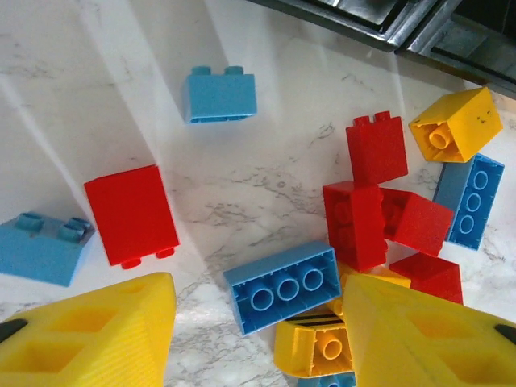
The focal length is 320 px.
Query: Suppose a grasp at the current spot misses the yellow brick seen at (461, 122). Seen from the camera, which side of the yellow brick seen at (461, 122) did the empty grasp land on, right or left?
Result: left
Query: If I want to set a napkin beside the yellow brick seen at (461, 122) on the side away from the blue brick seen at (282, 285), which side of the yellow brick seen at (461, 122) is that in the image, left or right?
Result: right
